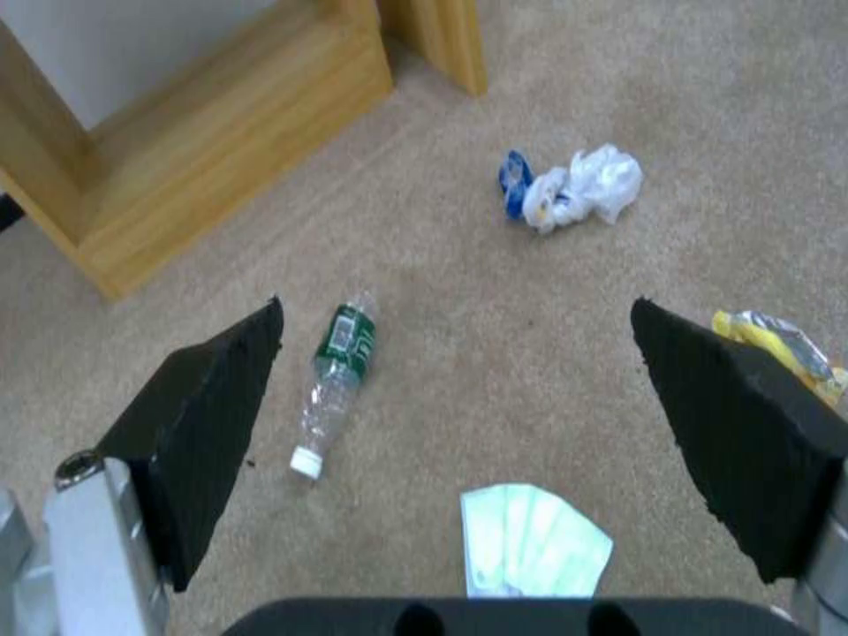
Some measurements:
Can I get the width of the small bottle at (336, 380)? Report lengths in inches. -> 1.7 in
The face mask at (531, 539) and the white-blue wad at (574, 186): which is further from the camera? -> the white-blue wad
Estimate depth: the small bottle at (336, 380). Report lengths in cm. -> 44.6 cm
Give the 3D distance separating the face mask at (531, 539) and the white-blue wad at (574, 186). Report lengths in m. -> 0.296 m
